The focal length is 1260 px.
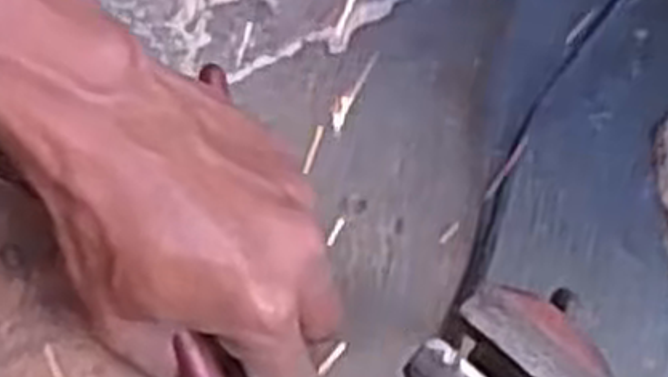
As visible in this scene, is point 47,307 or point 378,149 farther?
point 378,149

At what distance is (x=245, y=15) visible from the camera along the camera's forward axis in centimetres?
65.1

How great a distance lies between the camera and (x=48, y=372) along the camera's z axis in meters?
0.483

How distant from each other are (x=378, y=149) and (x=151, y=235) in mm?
253

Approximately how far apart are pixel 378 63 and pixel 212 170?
0.845 feet

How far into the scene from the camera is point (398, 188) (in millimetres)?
637

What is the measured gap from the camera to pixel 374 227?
628 millimetres

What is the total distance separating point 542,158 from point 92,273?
299 millimetres

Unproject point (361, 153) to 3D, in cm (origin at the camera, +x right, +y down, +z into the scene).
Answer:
(1.3, -1.8, 63.9)

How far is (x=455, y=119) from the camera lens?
0.655 m

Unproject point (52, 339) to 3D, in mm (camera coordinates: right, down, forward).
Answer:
(-111, 59, 487)

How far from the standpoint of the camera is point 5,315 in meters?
0.487

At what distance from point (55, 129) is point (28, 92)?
15 mm

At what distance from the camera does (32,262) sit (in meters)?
0.493

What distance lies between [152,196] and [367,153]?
0.250m

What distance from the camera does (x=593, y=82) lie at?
2.180 feet

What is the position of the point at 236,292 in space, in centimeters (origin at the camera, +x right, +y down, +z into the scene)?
(-3.2, 3.4, 40.6)

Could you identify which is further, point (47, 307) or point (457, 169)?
point (457, 169)

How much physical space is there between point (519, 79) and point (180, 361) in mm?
286

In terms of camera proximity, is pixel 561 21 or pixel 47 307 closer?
pixel 47 307

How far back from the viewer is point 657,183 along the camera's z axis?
2.119ft
